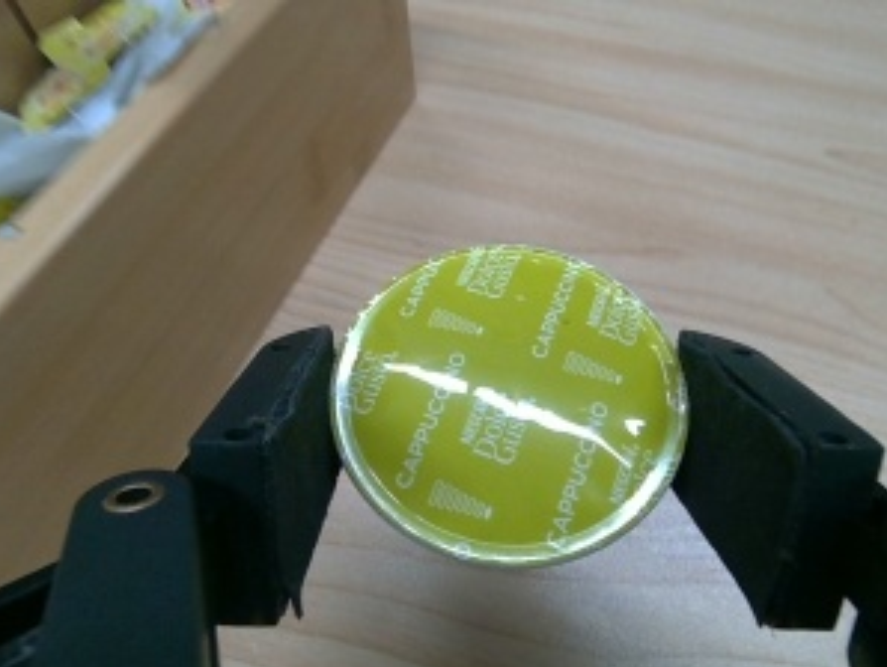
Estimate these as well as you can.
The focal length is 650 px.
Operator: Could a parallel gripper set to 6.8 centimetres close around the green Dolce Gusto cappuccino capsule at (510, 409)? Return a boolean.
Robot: true
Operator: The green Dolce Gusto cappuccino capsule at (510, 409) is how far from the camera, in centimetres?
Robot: 8.1
